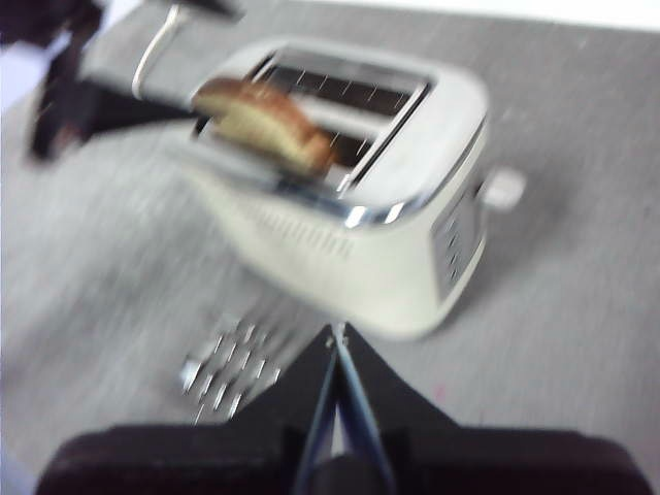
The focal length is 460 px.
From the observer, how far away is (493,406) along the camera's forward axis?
0.38 m

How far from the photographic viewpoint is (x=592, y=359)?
37.9 centimetres

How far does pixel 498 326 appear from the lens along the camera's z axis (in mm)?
414

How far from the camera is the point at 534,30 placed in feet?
2.10

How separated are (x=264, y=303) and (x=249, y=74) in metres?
0.23

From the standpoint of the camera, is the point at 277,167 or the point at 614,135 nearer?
the point at 277,167

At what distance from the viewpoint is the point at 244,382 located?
0.44 metres

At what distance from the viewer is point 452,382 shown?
1.296 feet

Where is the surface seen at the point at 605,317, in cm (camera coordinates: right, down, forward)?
(22.7, 6.0, 39.6)

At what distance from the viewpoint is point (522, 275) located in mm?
436

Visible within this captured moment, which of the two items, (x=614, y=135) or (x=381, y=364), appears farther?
(x=614, y=135)

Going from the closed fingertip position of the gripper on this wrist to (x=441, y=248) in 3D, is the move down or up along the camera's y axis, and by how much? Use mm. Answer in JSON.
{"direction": "up", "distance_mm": 28}

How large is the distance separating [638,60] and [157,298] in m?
0.63

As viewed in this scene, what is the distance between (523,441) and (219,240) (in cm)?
52.4

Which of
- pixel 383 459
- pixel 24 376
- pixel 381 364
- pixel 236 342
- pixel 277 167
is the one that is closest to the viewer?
pixel 383 459

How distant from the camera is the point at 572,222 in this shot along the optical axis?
0.46 m

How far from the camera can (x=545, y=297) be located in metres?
0.42

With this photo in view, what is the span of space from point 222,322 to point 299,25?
560mm

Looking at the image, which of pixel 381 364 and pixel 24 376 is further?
pixel 24 376

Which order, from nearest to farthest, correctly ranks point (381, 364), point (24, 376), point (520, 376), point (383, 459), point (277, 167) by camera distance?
point (383, 459), point (381, 364), point (277, 167), point (520, 376), point (24, 376)

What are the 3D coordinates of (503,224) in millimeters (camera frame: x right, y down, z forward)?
(168, -22, 473)

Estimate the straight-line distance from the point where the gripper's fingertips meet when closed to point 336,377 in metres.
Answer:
0.01

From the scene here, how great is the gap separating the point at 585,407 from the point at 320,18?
2.330 feet

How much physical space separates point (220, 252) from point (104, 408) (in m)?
0.20

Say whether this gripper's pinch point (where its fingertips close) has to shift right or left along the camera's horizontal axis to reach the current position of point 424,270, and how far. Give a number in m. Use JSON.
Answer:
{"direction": "right", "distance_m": 0.062}

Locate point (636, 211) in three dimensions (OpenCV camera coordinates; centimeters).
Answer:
(28.5, -3.3, 44.6)

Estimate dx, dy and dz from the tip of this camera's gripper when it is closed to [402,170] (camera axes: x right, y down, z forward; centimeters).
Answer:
(4.0, -7.8, 17.4)
